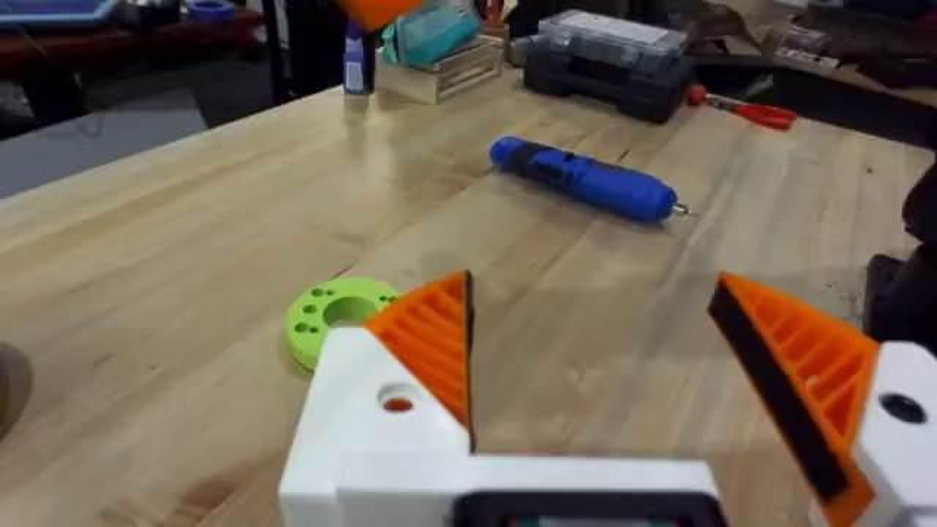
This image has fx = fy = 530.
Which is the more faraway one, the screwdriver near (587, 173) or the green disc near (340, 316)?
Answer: screwdriver
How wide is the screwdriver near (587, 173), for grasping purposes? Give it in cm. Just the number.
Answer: 4.7
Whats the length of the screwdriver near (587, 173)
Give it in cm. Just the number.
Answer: 22.3
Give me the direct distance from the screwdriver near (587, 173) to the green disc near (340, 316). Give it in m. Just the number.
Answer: 0.298
